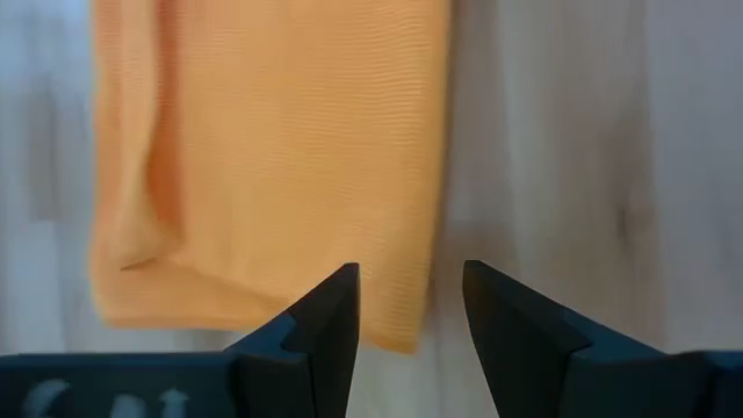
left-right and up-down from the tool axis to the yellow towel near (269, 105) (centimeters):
5.7 left, then 4.4 up
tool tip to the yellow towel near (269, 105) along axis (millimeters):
75
